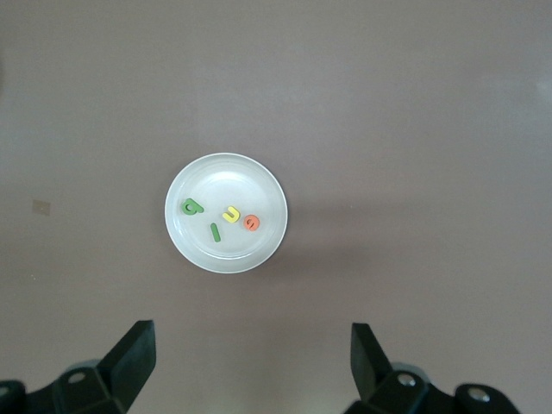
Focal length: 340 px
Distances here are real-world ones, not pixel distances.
### Work out how far the spot at 473,195 is from the spot at 177,28.
roughly 550 mm

### Depth of the spot at 490,85 from the viewer?
roughly 524 mm

### How far into the scene is the spot at 177,28, counting from the camera?
roughly 516 mm

### Need depth of the spot at 179,238 from the camera.
roughly 552 mm

### Tell me the distance from the viewpoint to the spot at 473,195.
roughly 552 mm

### Give the 3D distance separating the spot at 79,296 and the spot at 304,166.
roughly 460 mm

### Compute the depth of the spot at 304,166 in camera coordinates.
roughly 548 mm

